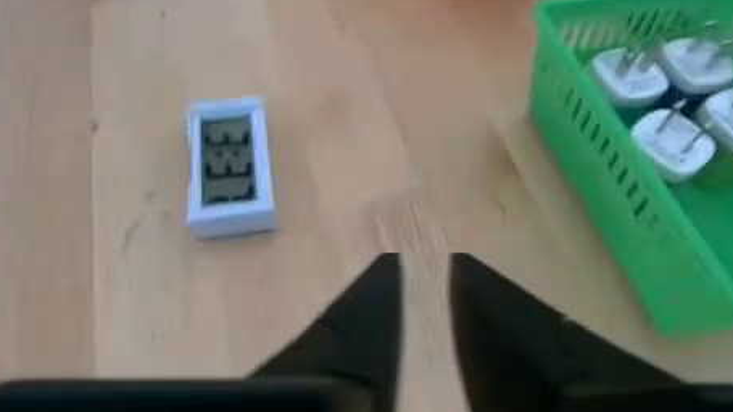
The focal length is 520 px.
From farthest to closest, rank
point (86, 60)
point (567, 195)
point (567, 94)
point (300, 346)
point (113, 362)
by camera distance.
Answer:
point (86, 60)
point (567, 195)
point (567, 94)
point (113, 362)
point (300, 346)

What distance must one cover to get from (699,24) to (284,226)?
0.22 meters

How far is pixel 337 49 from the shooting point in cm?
27.7

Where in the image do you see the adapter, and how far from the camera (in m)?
(229, 166), 0.220 m

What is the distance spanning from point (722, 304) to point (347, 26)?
218 mm

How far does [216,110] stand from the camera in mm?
232

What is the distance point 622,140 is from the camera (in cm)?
18.4

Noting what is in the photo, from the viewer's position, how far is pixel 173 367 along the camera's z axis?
0.19 m

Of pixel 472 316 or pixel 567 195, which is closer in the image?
pixel 472 316

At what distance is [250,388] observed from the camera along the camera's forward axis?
0.04 meters

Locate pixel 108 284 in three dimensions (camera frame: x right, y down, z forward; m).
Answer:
(-0.100, 0.030, 0.204)

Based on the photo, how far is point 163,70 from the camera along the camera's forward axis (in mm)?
262

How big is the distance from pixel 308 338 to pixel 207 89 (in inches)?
8.46

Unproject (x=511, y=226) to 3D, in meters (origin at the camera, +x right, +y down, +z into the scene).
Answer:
(0.063, 0.009, 0.227)

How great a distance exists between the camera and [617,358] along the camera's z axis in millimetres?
63

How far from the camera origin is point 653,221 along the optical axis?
18.1cm

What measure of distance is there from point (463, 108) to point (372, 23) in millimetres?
76

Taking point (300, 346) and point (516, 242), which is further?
point (516, 242)
